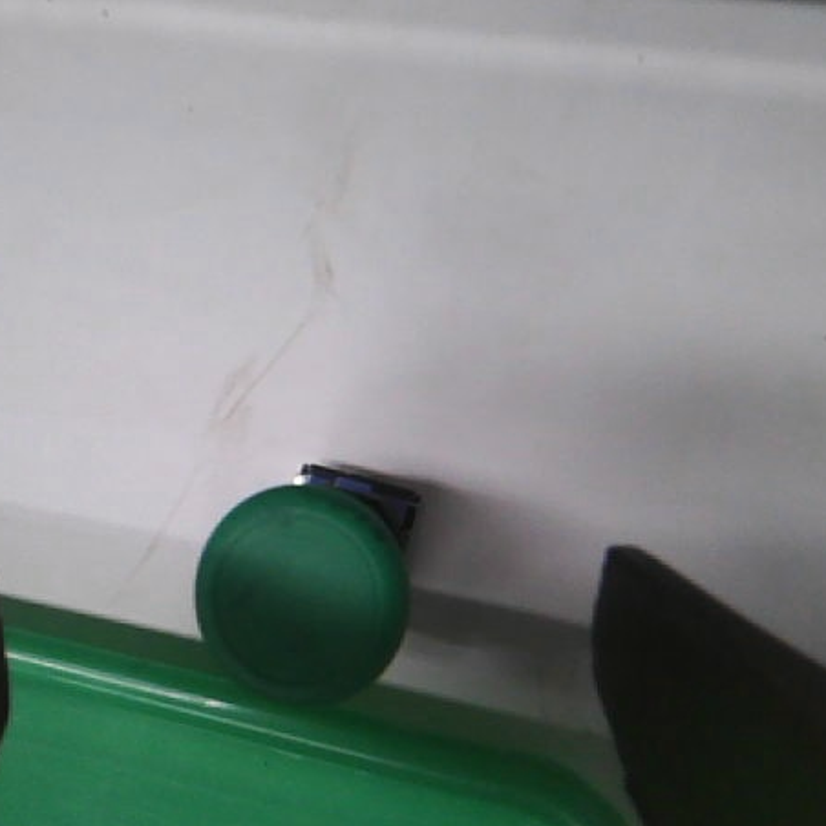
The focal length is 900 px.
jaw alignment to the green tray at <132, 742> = 1.8 in left / 4.0 in down
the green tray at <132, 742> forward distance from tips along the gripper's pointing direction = 3.6 in
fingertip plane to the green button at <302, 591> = 1.5 in
